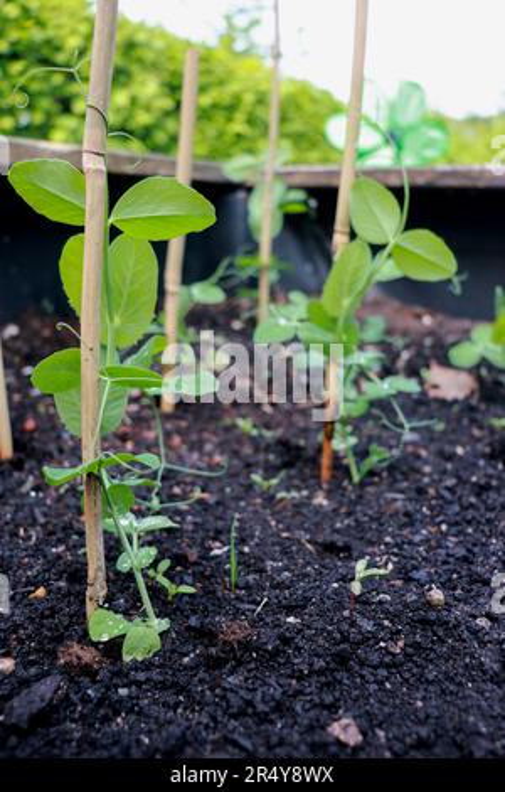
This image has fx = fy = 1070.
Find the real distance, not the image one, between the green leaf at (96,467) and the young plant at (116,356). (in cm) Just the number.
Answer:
6.0
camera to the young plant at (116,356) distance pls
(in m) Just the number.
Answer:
0.487
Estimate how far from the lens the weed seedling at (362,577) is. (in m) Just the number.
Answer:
0.533
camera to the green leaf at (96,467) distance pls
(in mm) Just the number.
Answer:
450
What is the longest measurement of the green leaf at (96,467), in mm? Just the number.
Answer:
46
